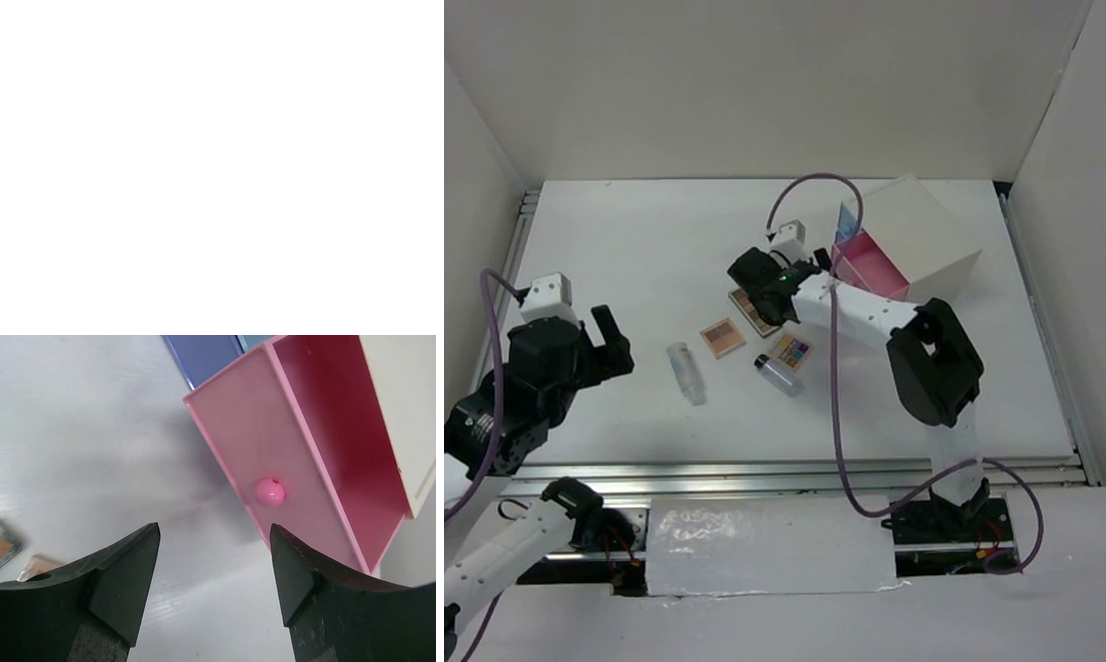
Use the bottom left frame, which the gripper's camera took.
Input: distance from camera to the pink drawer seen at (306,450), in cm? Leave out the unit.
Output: 13.2
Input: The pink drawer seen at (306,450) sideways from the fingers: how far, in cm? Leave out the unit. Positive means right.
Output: 4.7
